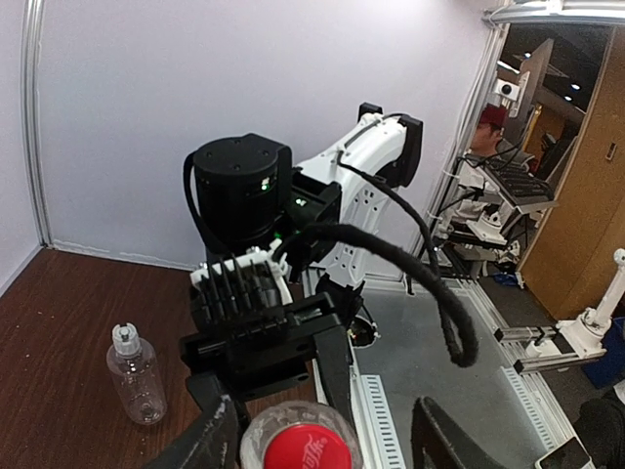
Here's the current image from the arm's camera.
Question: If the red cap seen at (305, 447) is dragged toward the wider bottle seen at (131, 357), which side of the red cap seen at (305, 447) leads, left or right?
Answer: Left

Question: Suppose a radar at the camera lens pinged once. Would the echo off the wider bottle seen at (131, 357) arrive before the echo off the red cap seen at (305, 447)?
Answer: No

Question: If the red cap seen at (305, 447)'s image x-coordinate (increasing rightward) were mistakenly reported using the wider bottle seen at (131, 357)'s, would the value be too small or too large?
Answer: Too small

